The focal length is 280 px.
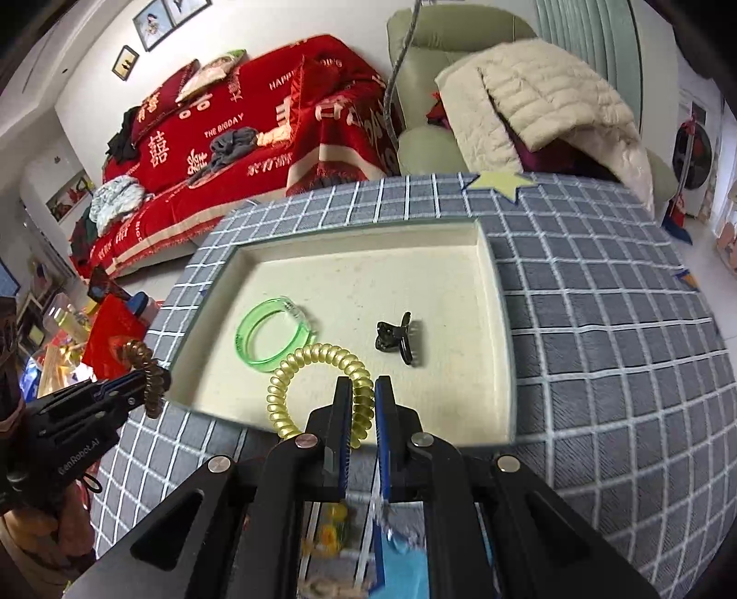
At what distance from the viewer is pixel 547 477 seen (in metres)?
0.134

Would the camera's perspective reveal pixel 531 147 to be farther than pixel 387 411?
Yes

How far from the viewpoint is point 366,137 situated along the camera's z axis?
77.3cm

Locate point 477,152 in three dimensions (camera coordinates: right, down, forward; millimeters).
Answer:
(255, -353, 507)

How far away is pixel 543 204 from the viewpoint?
0.295m

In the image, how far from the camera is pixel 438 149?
22.88 inches

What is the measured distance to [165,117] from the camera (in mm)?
1197

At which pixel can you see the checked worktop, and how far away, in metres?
(599, 346), 0.174 metres

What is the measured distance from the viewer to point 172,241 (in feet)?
3.993

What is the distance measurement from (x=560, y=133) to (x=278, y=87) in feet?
4.599

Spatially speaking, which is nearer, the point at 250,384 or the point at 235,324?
the point at 250,384

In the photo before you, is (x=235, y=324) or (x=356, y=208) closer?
(x=235, y=324)

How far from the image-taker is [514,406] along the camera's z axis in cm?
14.6

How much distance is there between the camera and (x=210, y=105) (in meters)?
1.182

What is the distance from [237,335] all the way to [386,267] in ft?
0.537

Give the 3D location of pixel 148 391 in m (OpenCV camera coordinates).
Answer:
(-0.140, 0.051, 0.144)

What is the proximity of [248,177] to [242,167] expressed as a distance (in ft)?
0.302

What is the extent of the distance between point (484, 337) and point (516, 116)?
525mm
